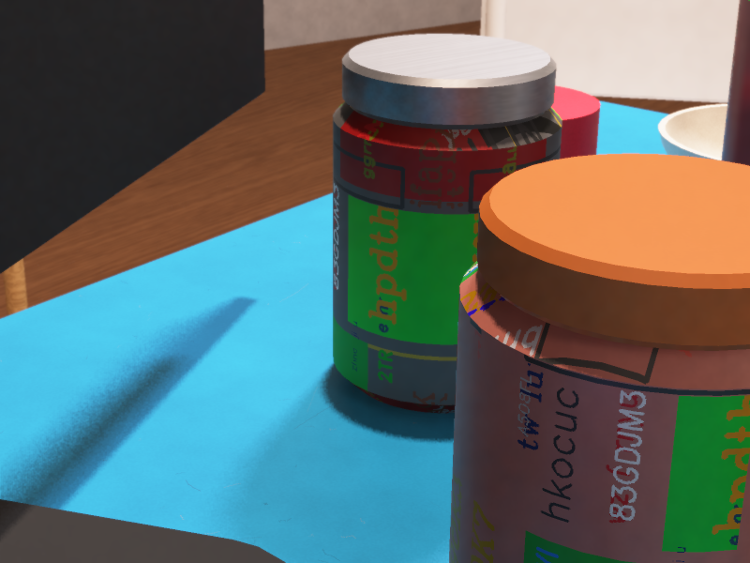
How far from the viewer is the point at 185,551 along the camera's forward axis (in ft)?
1.119

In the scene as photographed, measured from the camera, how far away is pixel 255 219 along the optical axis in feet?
9.592

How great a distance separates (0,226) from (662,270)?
16.5 centimetres

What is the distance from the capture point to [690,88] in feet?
5.971

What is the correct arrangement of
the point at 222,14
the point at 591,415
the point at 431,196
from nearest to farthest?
the point at 591,415
the point at 431,196
the point at 222,14

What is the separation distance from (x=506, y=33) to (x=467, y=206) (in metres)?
1.475

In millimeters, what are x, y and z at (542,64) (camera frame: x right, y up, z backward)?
(51, 66, -409)

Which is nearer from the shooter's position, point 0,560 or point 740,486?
point 740,486

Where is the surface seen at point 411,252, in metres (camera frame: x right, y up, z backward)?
(0.011, 0.009, -0.407)

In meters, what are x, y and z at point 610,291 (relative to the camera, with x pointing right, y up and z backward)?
(0.042, -0.002, -0.241)

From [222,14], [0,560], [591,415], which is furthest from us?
[222,14]

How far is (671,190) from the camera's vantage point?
28.1 centimetres

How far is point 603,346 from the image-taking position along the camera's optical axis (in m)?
0.247

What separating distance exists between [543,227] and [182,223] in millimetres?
2672

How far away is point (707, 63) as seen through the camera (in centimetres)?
180.4

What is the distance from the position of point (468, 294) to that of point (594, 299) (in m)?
0.038

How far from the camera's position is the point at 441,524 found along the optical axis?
1.222ft

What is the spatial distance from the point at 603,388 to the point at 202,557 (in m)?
0.136

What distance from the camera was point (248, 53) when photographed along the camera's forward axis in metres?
0.472

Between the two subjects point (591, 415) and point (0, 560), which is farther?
point (0, 560)

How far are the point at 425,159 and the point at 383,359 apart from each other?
6.8cm

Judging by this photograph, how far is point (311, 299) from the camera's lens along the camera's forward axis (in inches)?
20.35

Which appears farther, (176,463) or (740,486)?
(176,463)
